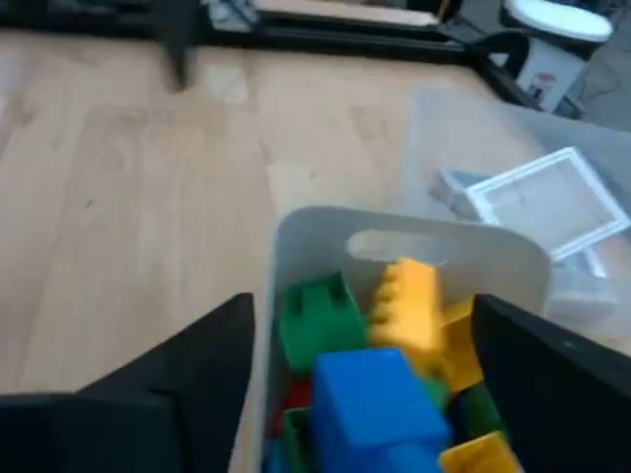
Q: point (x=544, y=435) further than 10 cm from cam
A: No.
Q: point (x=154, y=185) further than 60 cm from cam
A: No.
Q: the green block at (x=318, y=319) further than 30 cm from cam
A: No.
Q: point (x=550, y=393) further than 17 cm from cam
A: No.
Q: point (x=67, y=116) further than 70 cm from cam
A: No.
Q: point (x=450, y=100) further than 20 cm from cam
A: Yes.
